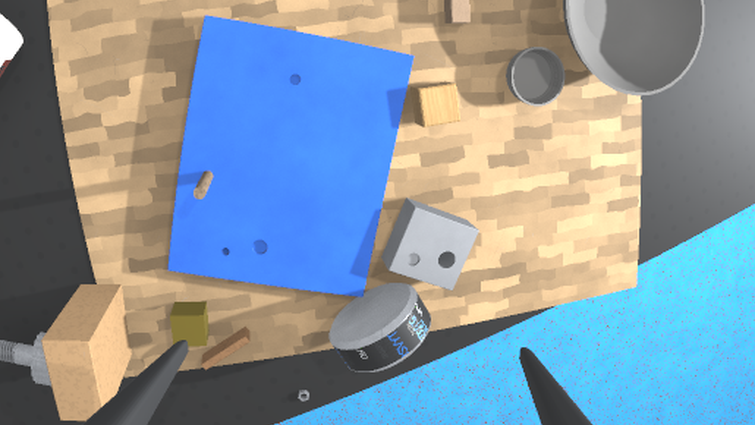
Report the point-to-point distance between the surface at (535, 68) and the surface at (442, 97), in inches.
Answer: 4.0
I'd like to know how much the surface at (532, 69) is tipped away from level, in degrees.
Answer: 0
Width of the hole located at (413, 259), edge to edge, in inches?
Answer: 0.5
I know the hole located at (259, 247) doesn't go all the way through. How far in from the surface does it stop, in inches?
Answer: 0.2
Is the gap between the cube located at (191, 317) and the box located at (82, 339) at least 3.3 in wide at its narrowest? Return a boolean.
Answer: False
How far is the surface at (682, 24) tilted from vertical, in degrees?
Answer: 30
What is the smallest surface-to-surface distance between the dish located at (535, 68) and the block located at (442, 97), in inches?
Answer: 2.0
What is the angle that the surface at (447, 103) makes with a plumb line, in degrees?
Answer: 90
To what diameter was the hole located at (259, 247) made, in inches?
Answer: 0.5
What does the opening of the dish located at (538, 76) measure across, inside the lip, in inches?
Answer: 1.9
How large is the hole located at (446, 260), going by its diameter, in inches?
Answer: 0.6
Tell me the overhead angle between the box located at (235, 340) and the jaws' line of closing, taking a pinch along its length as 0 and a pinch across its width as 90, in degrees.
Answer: 32
